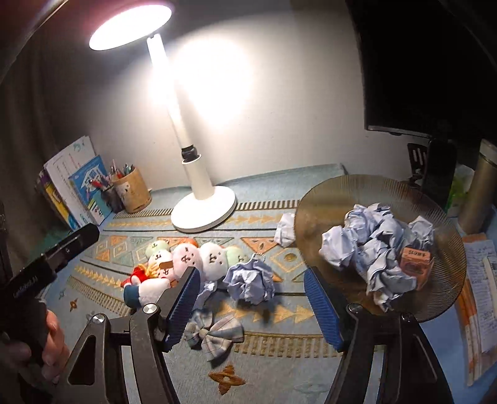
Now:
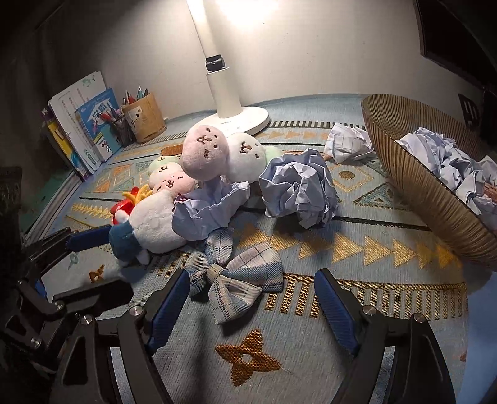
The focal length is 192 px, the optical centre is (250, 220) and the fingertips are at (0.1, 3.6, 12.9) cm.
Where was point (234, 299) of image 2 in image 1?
[216, 347]
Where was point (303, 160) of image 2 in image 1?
[249, 266]
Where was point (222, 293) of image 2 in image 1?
[209, 344]
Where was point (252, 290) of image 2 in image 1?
[225, 342]
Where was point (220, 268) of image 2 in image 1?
[206, 331]
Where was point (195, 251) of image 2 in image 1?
[190, 321]
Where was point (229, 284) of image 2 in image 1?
[212, 339]
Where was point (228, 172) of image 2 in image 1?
[203, 276]
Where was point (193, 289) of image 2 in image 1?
[192, 343]
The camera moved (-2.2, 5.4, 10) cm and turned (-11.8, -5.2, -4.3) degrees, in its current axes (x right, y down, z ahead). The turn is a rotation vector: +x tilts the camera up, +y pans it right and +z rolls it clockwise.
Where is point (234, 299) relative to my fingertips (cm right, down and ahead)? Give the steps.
Match in image 1: (216, 347)
Lens distortion: too large to triangulate
Depth ≈ 12.2 cm
Right of the camera ≈ -1.1 cm
Down from the camera ≈ 5.3 cm
From the fingertips = (right, down, depth) - fingertips = (-1.1, 5.3, 12.2) - (0.1, 3.6, 12.9) = (-1.2, 1.7, -0.7) cm
Between the fingers? maybe
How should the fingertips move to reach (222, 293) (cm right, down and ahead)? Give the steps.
Match in image 1: (209, 344)
Lens distortion: too large to triangulate
Depth ≈ 12.1 cm
Right of the camera ≈ -1.9 cm
Down from the camera ≈ 4.9 cm
From the fingertips = (right, down, depth) - fingertips = (-1.9, 4.9, 12.1) - (0.1, 3.6, 12.9) = (-2.0, 1.3, -0.8) cm
Between the fingers? maybe
